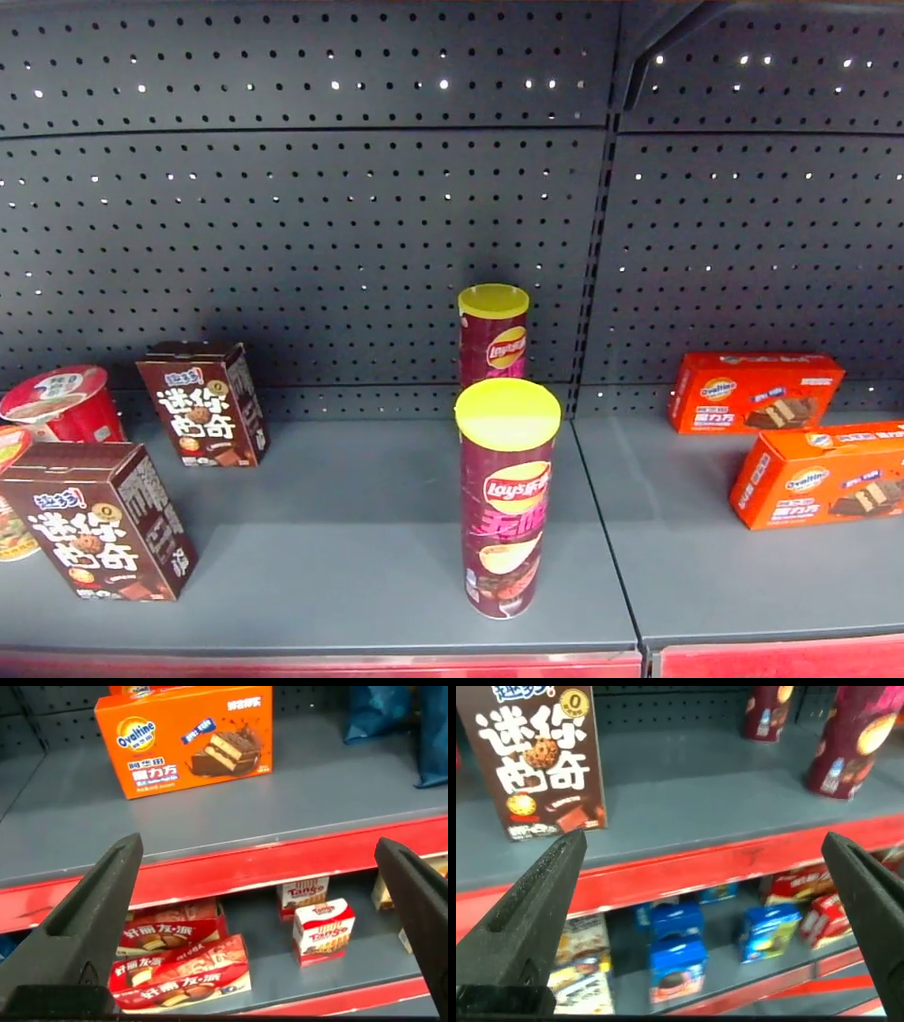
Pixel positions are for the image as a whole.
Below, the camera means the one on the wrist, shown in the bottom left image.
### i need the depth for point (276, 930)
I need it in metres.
That's 0.673 m.

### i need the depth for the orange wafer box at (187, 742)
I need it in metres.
That's 0.331 m.

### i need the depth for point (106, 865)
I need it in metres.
That's 0.104 m.

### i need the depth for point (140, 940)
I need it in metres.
That's 0.625 m.

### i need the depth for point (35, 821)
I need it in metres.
That's 0.361 m.

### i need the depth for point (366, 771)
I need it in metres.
That's 0.344 m.

